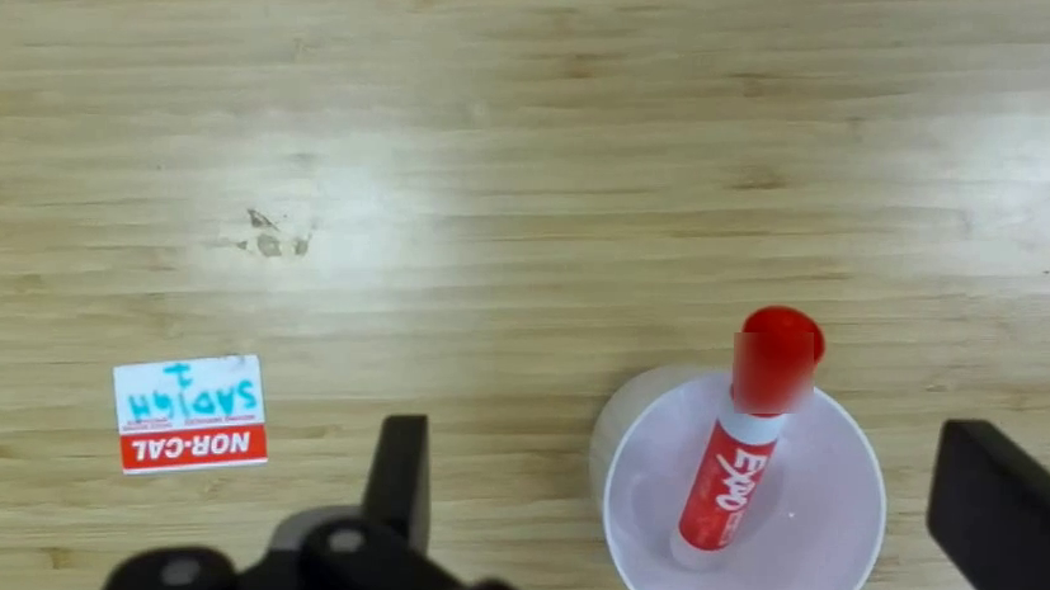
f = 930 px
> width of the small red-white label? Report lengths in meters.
Approximately 0.051m.
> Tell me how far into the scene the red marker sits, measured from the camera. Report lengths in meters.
Approximately 0.246m.
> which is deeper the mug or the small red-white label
The small red-white label.
